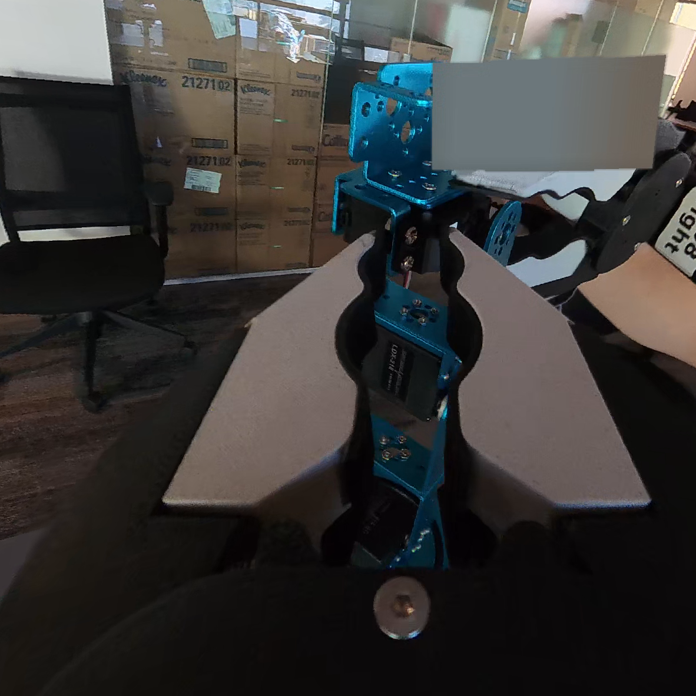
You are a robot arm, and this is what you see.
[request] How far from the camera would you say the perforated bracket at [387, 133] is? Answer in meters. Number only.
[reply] 0.145
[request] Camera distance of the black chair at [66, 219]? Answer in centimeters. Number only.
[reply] 195.0
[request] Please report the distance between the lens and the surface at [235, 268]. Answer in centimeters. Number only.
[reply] 265.8
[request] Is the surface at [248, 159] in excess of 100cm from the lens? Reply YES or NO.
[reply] YES.
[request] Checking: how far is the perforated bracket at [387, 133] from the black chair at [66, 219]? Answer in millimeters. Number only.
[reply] 2146
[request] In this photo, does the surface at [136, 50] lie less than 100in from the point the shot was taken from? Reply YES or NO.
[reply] YES.
